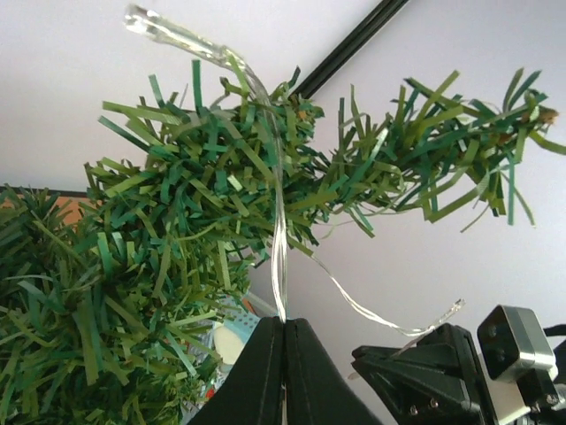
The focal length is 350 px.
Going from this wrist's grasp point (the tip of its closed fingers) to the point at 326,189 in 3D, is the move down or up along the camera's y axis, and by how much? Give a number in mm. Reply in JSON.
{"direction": "up", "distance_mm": 41}

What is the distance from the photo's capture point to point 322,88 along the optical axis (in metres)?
0.811

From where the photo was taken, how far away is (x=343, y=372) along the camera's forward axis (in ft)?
2.556

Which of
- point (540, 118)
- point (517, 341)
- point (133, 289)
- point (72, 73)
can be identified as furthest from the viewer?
point (72, 73)

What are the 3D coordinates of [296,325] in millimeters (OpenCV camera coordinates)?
(4, 28, 86)

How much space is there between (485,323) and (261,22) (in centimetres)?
54.9

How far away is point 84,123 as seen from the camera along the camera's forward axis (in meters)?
0.542

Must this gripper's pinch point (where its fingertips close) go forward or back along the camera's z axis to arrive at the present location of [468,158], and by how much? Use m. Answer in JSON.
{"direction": "back", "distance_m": 0.018}

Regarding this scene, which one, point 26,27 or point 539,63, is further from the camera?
point 539,63

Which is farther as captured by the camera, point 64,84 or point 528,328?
point 64,84

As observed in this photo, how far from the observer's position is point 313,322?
81.4cm

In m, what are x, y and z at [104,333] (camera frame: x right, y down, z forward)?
(-0.048, 0.033, 0.095)

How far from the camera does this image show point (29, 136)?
1.653ft

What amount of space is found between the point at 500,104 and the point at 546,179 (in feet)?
0.524

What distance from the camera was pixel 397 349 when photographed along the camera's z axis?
26.9 centimetres

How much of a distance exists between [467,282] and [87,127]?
73.8cm

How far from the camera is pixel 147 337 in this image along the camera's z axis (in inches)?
4.19

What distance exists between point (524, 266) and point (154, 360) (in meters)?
0.714

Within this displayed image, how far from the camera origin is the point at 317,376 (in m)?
0.063

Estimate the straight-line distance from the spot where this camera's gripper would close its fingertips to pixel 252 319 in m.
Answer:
0.641

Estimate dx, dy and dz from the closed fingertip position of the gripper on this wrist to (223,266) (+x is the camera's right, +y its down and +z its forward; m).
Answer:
(-0.018, -0.019, 0.005)

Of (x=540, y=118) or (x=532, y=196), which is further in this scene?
(x=532, y=196)

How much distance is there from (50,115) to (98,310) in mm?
522

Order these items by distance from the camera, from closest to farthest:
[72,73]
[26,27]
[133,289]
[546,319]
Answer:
[133,289]
[26,27]
[72,73]
[546,319]

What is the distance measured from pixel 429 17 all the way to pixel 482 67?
15.5 cm

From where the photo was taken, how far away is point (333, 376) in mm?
63

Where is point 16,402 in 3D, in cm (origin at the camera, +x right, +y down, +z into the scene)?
(-8.0, 5.7, 10.4)
